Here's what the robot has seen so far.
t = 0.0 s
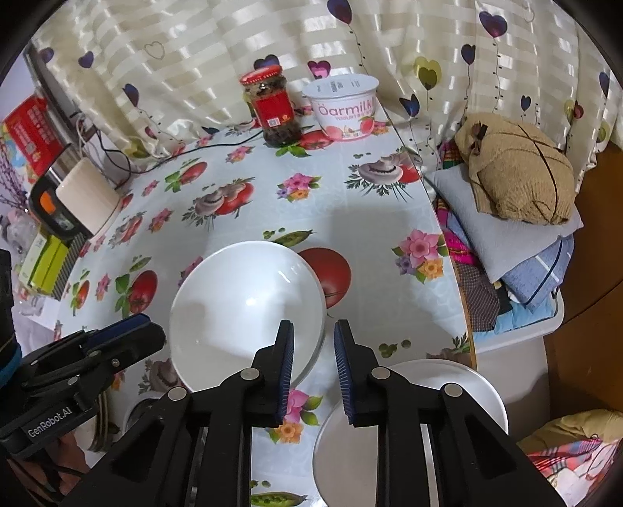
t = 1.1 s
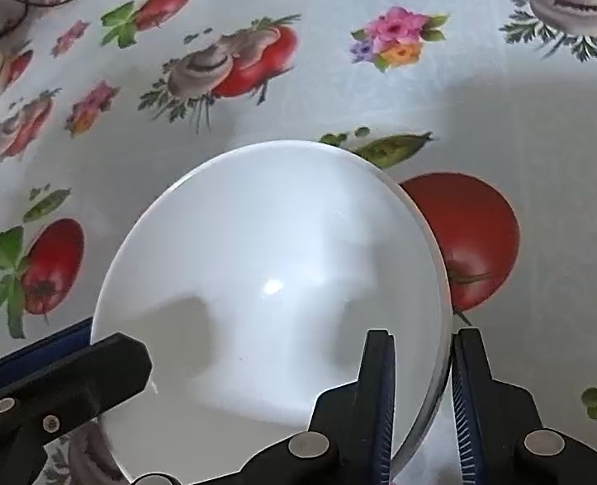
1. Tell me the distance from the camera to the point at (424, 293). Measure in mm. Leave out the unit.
129
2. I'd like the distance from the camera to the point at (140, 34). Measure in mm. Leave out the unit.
403
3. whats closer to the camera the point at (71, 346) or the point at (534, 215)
point at (71, 346)
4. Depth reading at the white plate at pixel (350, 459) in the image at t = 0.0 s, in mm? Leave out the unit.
101
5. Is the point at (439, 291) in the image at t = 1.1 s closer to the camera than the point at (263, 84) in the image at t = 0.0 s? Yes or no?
Yes
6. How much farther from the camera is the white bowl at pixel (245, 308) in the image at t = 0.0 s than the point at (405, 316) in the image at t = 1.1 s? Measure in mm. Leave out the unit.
28
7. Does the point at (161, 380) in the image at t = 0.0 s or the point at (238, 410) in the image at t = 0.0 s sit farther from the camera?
point at (161, 380) in the image at t = 0.0 s
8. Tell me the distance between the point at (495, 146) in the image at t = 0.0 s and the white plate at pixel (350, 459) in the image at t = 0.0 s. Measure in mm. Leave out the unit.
486
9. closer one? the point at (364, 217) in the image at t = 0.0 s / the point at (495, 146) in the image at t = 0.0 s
point at (364, 217) in the image at t = 0.0 s
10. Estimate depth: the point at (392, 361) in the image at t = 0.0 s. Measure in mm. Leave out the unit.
168
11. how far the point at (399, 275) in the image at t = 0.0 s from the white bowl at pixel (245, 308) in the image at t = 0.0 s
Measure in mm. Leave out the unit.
133
